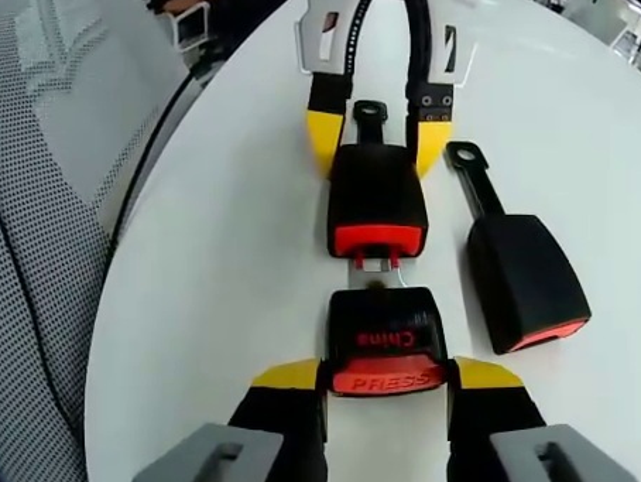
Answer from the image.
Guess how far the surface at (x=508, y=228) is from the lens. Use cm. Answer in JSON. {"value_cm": 13.9}
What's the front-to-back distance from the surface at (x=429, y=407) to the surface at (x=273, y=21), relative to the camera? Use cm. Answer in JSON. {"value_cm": 33.2}
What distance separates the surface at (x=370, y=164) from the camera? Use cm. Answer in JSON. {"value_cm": 16.4}
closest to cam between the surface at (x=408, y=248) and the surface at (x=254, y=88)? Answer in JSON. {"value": "surface at (x=408, y=248)"}
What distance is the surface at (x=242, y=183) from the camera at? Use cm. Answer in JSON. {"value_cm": 20.8}
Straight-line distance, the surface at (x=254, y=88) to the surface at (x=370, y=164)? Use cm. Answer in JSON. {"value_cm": 20.2}
